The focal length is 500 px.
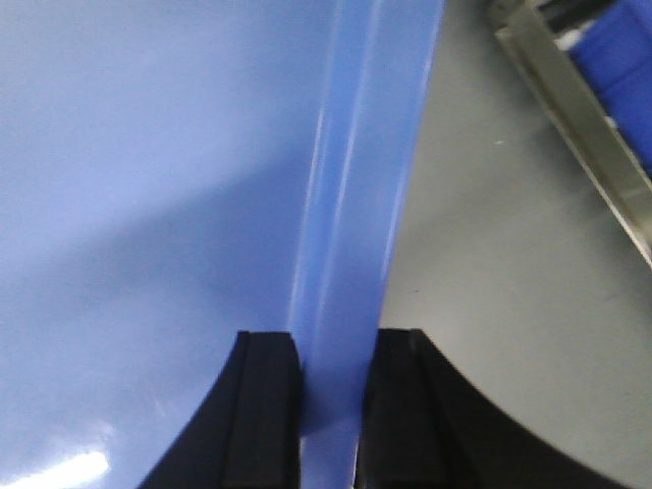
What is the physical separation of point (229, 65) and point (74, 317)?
11.7 centimetres

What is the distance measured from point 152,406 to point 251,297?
0.191 feet

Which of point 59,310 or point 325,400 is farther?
point 59,310

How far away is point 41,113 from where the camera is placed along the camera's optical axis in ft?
0.651

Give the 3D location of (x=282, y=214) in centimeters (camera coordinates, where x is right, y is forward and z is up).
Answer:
(-1.7, 19.8, 0.5)

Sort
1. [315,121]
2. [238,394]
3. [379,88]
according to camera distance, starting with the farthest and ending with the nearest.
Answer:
1. [315,121]
2. [379,88]
3. [238,394]

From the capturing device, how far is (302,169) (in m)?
0.191

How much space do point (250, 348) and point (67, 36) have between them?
6.61 inches

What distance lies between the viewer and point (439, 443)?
0.235 ft

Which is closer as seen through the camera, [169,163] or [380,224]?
[380,224]

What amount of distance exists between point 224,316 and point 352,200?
0.118m

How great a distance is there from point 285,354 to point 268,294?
10.7 cm

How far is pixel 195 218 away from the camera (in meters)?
0.206

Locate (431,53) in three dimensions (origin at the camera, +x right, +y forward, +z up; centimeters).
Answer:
(2.1, 10.2, 3.5)

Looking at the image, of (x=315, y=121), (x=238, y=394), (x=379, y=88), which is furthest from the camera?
(x=315, y=121)

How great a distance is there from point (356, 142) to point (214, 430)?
6.1 centimetres

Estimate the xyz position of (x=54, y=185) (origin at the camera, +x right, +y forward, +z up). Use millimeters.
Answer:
(-106, 199, 16)

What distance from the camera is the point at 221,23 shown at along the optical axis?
0.203 m

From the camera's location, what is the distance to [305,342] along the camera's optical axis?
0.334 ft

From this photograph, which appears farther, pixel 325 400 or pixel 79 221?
pixel 79 221

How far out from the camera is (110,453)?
0.201m

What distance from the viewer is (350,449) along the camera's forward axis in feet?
0.328

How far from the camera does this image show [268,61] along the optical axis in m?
0.191
